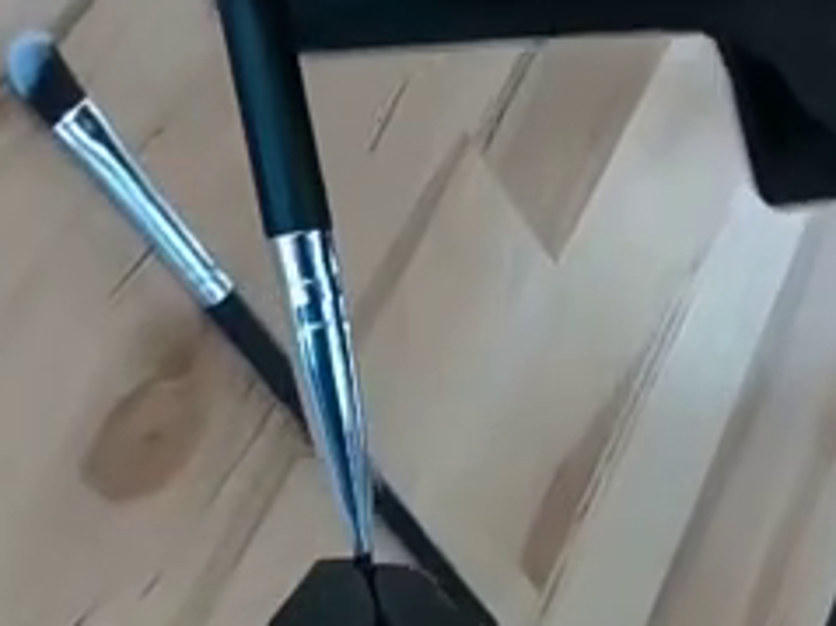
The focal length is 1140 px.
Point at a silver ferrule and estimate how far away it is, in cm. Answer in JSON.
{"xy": [85, 134], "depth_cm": 18.3}
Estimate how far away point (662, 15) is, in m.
0.12
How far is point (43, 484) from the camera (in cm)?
18.0
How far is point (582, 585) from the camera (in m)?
0.28
